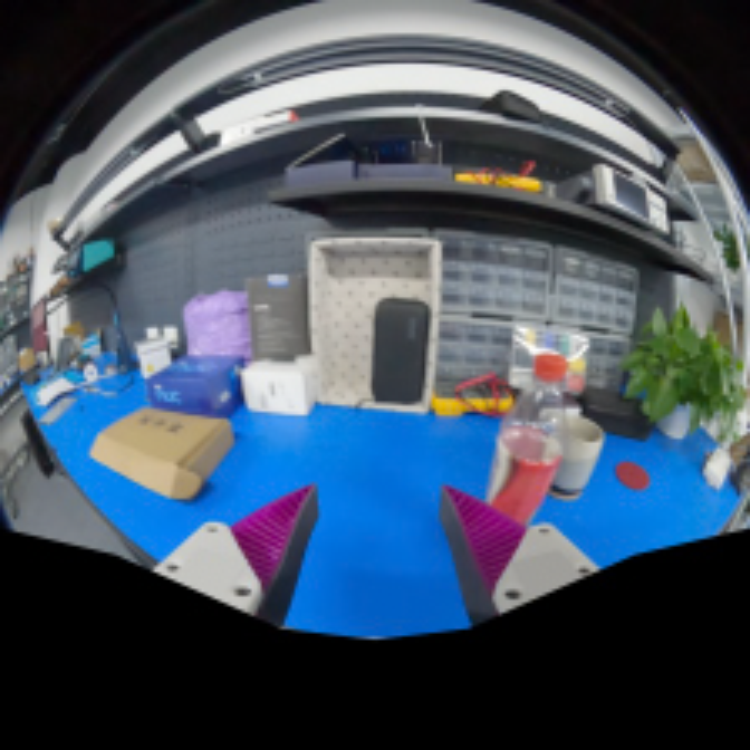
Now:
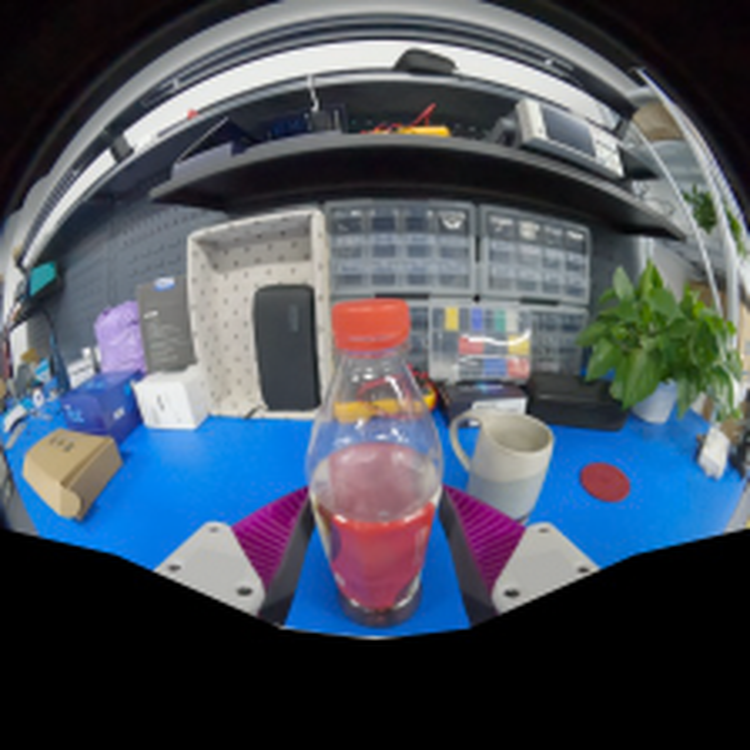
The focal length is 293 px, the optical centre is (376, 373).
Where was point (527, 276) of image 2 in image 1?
[587, 307]
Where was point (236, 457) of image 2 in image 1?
[355, 439]
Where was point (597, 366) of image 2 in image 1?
[634, 387]
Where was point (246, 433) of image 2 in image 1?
[357, 421]
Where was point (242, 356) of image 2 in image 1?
[349, 353]
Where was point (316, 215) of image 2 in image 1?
[436, 246]
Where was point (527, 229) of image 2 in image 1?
[590, 269]
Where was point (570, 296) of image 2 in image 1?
[618, 326]
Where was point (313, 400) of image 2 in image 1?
[416, 395]
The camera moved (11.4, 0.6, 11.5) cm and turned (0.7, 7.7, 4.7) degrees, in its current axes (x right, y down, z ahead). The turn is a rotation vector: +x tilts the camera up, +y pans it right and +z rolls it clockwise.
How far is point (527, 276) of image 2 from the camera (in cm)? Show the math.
Match in image 1: (587, 307)
Lens distortion: too large to triangulate
Depth by eye ~ 49.8 cm
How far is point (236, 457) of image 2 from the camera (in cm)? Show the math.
Match in image 1: (355, 439)
Lens distortion: too large to triangulate
Depth by eye ~ 38.7 cm
